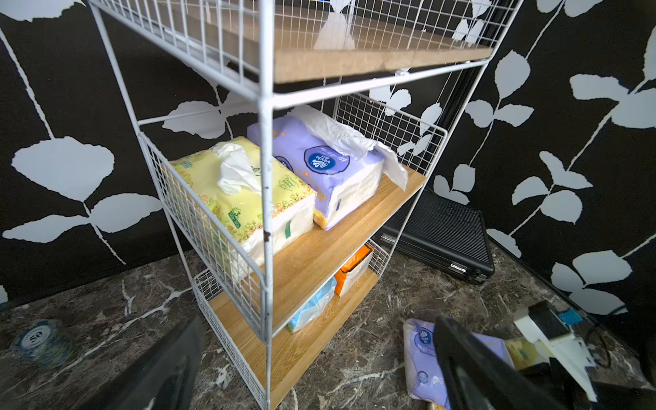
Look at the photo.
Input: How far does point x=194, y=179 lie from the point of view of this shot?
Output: The camera's distance to point x=194, y=179 comes out to 20 cm.
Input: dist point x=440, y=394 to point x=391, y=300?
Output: The Euclidean distance from point x=440, y=394 to point x=391, y=300 measures 16 cm.
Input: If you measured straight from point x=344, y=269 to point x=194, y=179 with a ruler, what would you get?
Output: The distance from point x=344, y=269 to point x=194, y=179 is 29 cm.
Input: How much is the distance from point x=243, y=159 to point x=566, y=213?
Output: Point x=566, y=213 lies at a distance from point x=243, y=159 of about 77 cm.
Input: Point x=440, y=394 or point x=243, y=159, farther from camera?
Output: Measured from the camera, the farther of point x=440, y=394 and point x=243, y=159 is point x=440, y=394.
